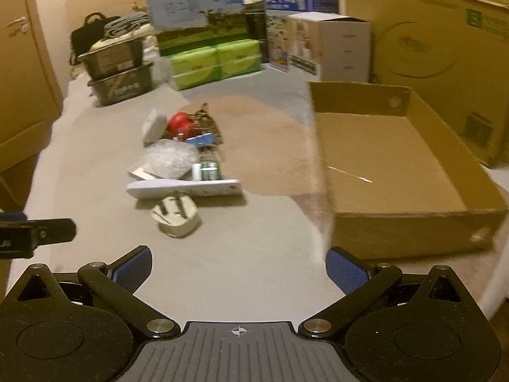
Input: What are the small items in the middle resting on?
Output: A pale, whitish tabletop
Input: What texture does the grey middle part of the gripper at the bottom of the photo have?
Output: It has a ridged texture made of parallel lines.
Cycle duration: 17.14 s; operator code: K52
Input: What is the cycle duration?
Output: 17.14 s
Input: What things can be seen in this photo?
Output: An open cardboard box, a pile of small items, dark bins, green packages, other boxes, a door and a black gripper
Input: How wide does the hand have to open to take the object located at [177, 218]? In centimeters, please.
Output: ~4.8cm
